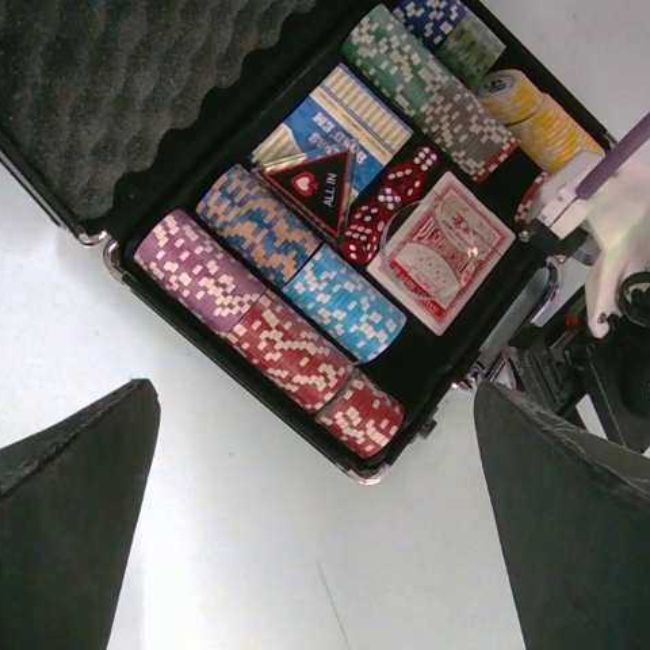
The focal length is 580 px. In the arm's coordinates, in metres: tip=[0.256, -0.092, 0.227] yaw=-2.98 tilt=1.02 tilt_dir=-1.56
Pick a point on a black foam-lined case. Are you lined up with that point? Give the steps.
Black foam-lined case: pixel (122, 95)
Spot straight below the gripper: (232, 397)
Error right in the picture ≈ -0.062 m
Error up in the picture ≈ 0.141 m
Picture right, in the arm's axes = (cos(yaw), sin(yaw)) = (cos(-2.98), sin(-2.98)) = (-0.987, -0.161)
Picture up, in the arm's axes = (-sin(yaw), cos(yaw)) = (0.161, -0.987)
Move = error right × picture right + error up × picture up = -0.062 × (-0.987, -0.161) + 0.141 × (0.161, -0.987) = (0.084, -0.129) m
New position = tip + move = (0.256, -0.092) + (0.084, -0.129) = (0.340, -0.221) m
Length of the move = √(0.084² + (-0.129)²) = 0.154 m
Lined up (within 0.02 m)? 0.154 ≥ 0.02, so no
